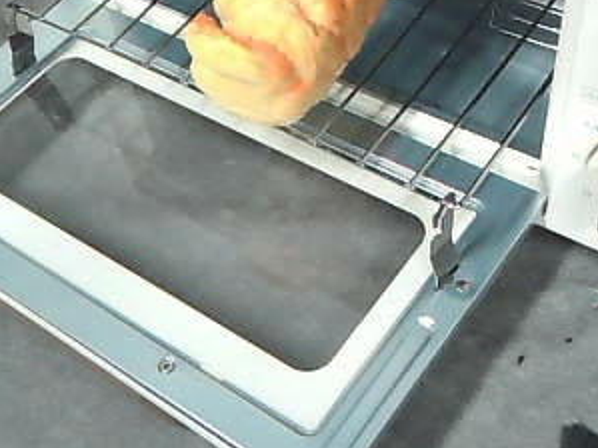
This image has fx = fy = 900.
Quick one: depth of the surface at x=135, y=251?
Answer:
About 0.440m from the camera.
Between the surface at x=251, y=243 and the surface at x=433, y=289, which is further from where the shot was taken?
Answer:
That would be the surface at x=251, y=243.
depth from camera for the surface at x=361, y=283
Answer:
Maybe 0.415m.
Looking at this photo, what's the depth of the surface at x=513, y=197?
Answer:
It's 0.384m away.
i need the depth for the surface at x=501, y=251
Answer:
Its depth is about 0.369m.
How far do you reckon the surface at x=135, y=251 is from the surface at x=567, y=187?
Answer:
I'd say 0.204m.
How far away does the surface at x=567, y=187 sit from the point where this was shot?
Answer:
About 0.363m.
